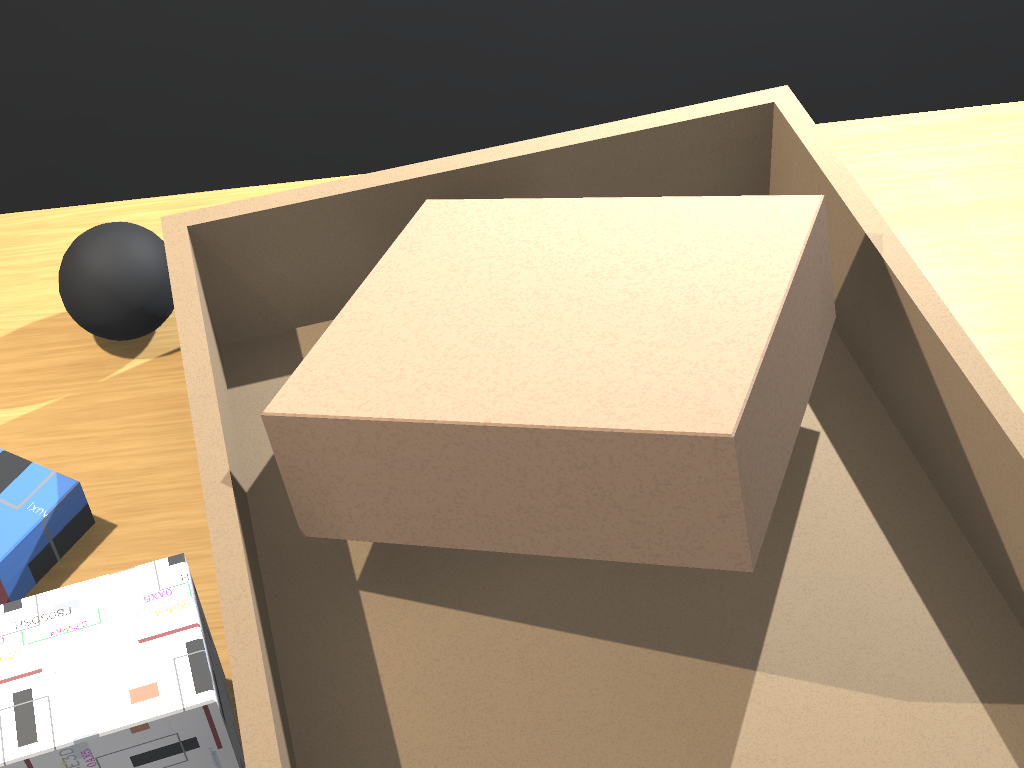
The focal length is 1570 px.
Measured from the camera, the box near column 566, row 380 is 56 centimeters away.
In this image, the depth of the ball near column 116, row 281 is roughly 72 centimeters.
From where the picture was taken, point column 576, row 299 is about 61 centimeters away.
Given point column 23, row 522 and point column 498, row 14, the farther one from the lens is point column 498, row 14.
